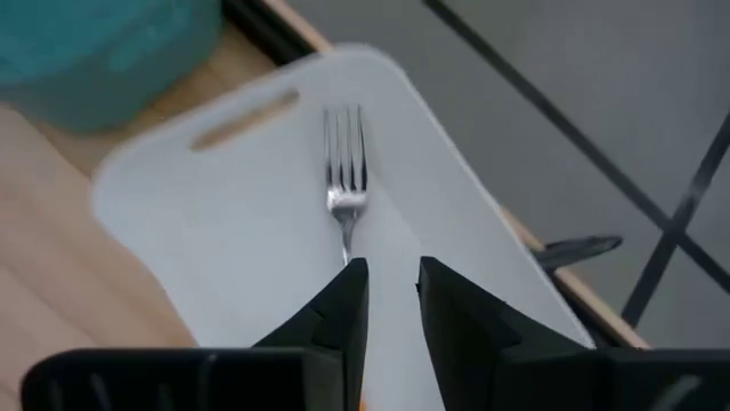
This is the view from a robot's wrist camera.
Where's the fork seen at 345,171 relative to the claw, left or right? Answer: Should be left.
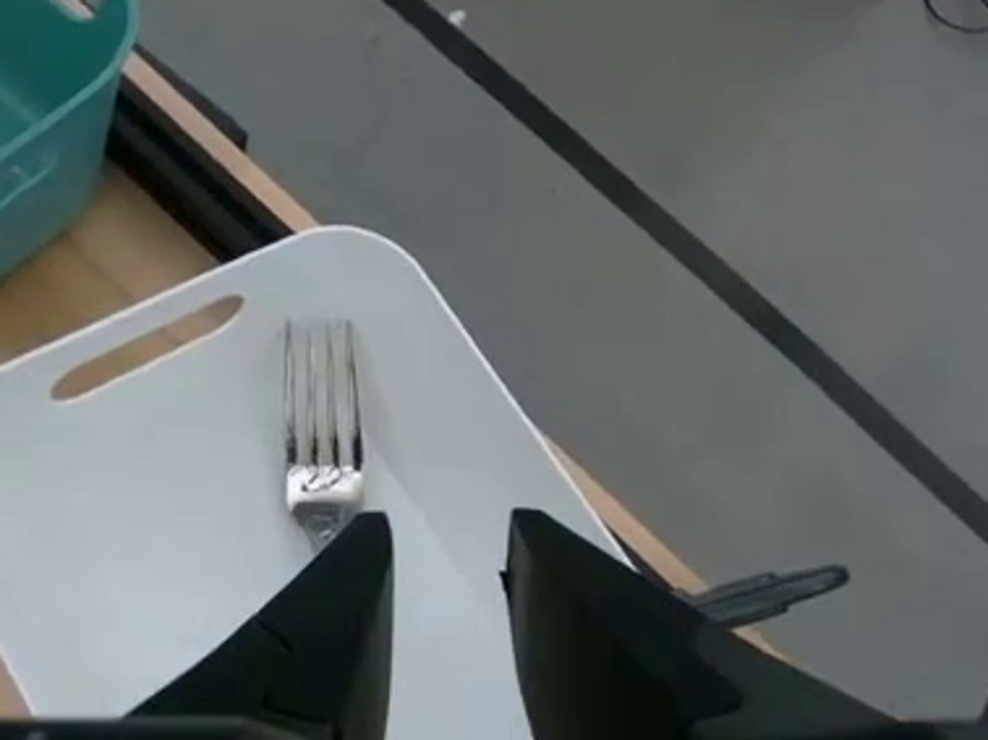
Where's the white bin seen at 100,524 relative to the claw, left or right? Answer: Should be left.
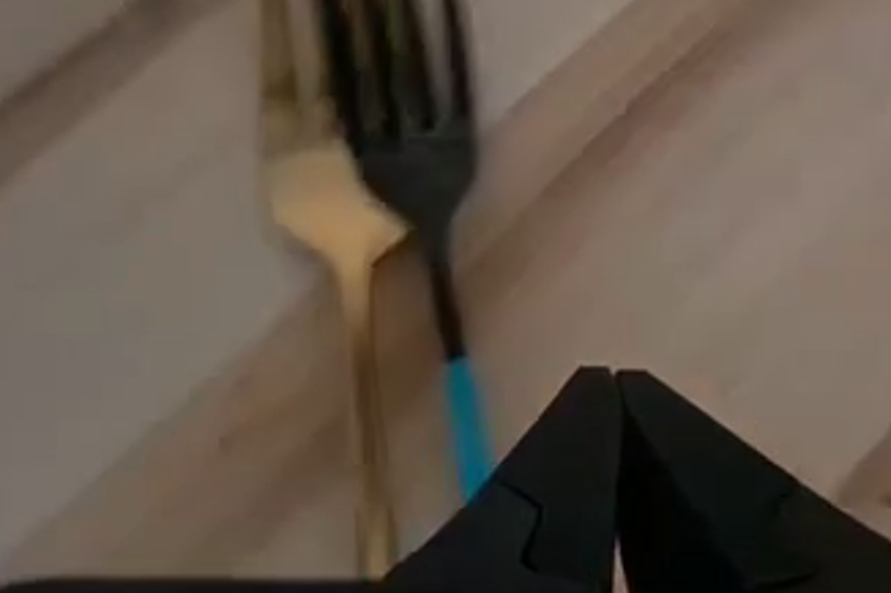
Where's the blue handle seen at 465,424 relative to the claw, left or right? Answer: Should be left.
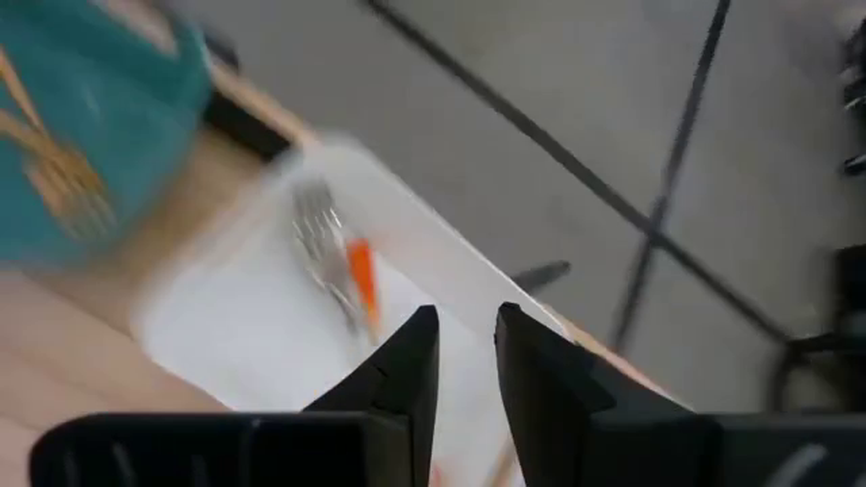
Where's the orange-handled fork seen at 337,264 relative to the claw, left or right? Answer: Should be left.
